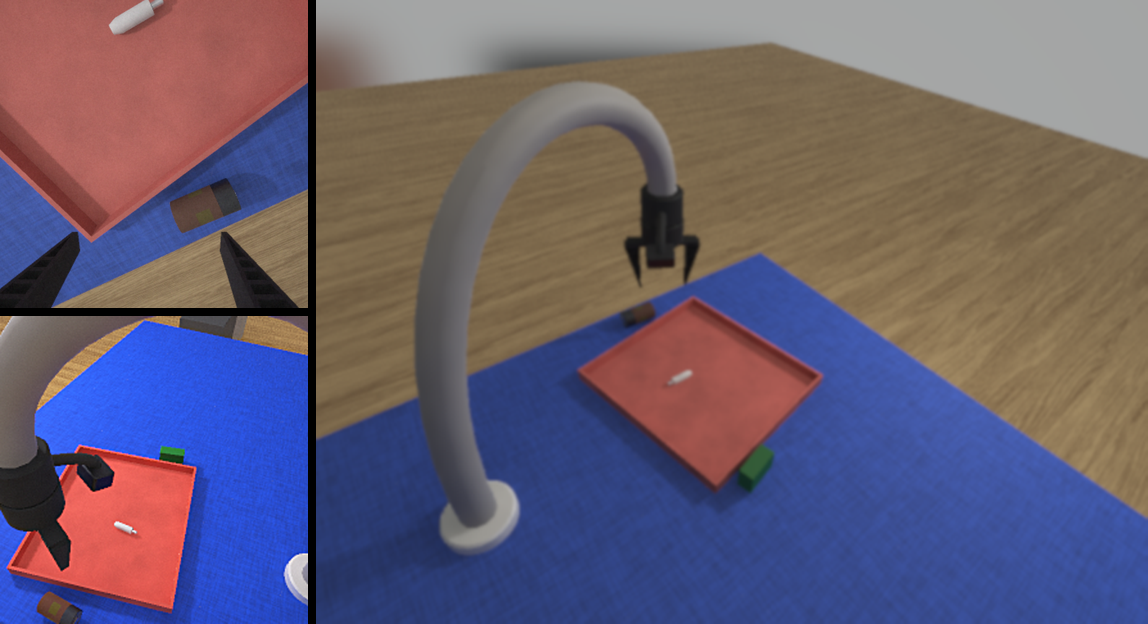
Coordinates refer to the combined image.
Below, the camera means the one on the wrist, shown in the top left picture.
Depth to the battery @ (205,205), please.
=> 19.7 centimeters
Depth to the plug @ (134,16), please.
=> 17.2 centimeters
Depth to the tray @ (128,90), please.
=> 19.9 centimeters
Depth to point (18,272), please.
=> 26.4 centimeters
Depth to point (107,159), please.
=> 21.8 centimeters
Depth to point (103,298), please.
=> 108.8 centimeters
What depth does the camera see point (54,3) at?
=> 18.3 centimeters
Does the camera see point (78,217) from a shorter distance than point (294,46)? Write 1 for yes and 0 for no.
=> 0
